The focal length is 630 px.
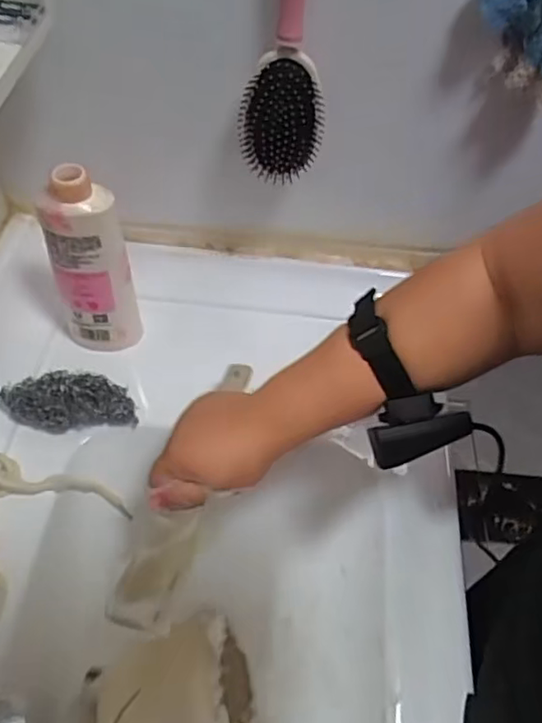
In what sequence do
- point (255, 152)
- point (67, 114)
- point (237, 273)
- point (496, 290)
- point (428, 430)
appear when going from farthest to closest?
1. point (237, 273)
2. point (67, 114)
3. point (255, 152)
4. point (428, 430)
5. point (496, 290)

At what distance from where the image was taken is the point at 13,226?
643 millimetres

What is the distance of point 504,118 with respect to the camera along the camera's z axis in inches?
20.40

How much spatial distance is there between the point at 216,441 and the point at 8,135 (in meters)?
0.362

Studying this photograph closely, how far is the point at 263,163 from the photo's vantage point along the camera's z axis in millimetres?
529

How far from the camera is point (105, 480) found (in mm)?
590

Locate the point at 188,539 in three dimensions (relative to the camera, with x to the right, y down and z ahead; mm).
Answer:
(-59, 128, 467)

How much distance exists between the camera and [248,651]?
567 mm

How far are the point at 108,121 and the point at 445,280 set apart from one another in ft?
1.227

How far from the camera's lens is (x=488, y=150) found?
0.549 metres

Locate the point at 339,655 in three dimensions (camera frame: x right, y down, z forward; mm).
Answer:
(58, 245, 544)

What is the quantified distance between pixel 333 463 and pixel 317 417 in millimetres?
158

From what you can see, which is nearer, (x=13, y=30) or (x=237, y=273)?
(x=13, y=30)

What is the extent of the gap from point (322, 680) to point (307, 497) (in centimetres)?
14.9

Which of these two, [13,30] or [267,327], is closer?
[13,30]

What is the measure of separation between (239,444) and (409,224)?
1.088ft

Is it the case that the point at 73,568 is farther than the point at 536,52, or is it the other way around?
the point at 73,568

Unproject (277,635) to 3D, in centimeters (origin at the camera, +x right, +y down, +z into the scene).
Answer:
(0.6, 23.9, 57.0)

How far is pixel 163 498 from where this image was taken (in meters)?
0.478

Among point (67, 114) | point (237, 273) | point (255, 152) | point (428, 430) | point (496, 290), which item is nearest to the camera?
point (496, 290)

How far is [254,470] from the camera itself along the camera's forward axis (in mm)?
462

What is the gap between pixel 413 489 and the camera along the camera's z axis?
21.96 inches

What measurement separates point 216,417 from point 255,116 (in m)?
0.239
